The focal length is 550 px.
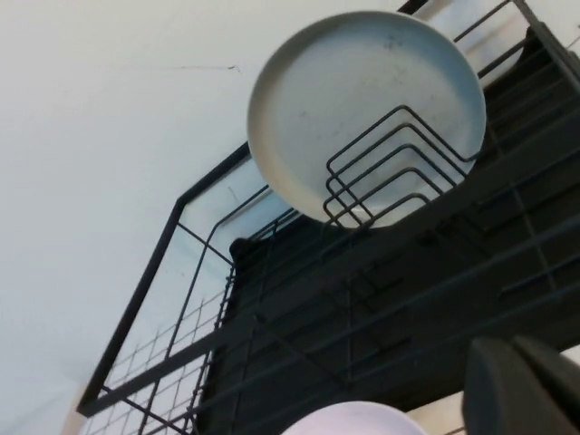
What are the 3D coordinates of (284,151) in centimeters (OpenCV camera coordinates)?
(0.1, -6.5, 49.5)

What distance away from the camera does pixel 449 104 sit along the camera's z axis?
1.451ft

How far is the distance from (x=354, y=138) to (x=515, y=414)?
411 millimetres

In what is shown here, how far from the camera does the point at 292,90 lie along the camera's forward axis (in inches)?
18.83

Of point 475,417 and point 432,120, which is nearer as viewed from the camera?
point 475,417

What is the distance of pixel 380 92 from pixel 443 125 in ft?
0.192

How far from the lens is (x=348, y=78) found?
461 mm

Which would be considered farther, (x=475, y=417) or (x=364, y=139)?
(x=364, y=139)

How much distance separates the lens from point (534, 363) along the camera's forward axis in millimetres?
99

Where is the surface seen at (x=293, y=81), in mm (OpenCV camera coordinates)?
(9, -124, 475)

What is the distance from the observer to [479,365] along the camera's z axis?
0.105 meters

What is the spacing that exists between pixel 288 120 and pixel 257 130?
0.096ft

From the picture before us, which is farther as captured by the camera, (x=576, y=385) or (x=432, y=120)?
(x=432, y=120)

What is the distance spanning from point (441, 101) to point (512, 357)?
37.5 cm

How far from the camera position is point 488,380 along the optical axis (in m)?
0.097

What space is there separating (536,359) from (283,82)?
1.335ft

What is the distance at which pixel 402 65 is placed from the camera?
0.446 meters

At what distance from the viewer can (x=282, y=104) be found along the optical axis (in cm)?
48.5

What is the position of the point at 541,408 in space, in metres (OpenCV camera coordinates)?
(0.040, 0.028, 0.085)

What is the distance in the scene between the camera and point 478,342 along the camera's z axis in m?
0.110

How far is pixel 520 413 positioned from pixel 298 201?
41.1cm
